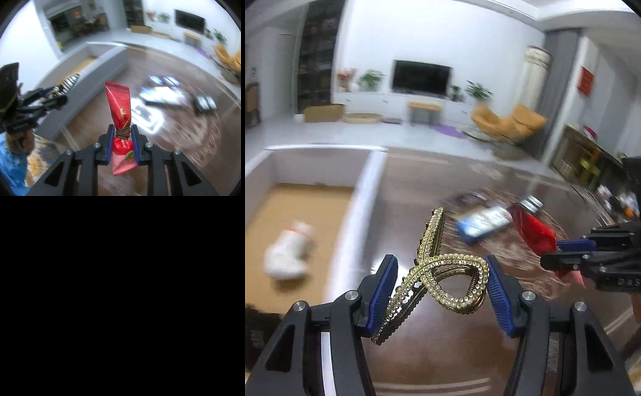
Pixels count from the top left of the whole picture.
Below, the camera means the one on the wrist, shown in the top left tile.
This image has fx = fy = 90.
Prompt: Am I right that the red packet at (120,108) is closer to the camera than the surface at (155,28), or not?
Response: yes

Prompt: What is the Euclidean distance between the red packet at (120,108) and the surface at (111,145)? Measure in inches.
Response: Around 1.6 in, point to point.

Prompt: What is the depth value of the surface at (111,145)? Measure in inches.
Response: Its depth is about 3.1 in.

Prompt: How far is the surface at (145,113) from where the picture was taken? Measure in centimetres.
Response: 26.0 cm.

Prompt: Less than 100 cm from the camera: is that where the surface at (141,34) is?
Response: no

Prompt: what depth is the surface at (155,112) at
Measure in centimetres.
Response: That's 25.6 cm.

